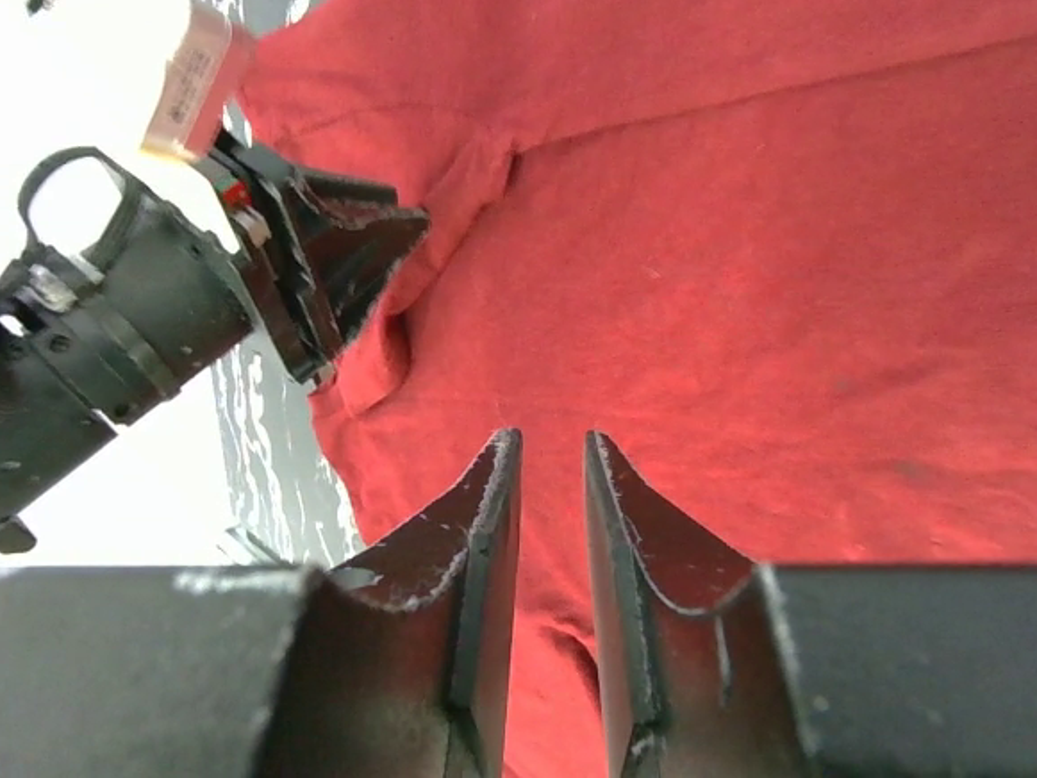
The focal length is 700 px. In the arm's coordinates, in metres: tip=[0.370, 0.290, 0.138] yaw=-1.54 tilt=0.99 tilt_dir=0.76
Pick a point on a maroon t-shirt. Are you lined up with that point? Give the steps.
Maroon t-shirt: pixel (768, 184)
Where the gripper would land, going straight down: (814, 361)
Error right in the image ≈ -0.017 m
Error up in the image ≈ 0.058 m
Image right, in the arm's axes = (cos(yaw), sin(yaw)) = (cos(-1.54), sin(-1.54)) = (0.031, -1.000)
Image up, in the arm's axes = (-sin(yaw), cos(yaw)) = (1.000, 0.031)
Move = error right × image right + error up × image up = -0.017 × (0.031, -1.000) + 0.058 × (1.000, 0.031) = (0.057, 0.019) m
New position = tip + move = (0.370, 0.290) + (0.057, 0.019) = (0.427, 0.309) m
Distance to move = √(0.057² + 0.019²) = 0.060 m
Lined up (within 0.02 m)? 0.060 ≥ 0.02, so no
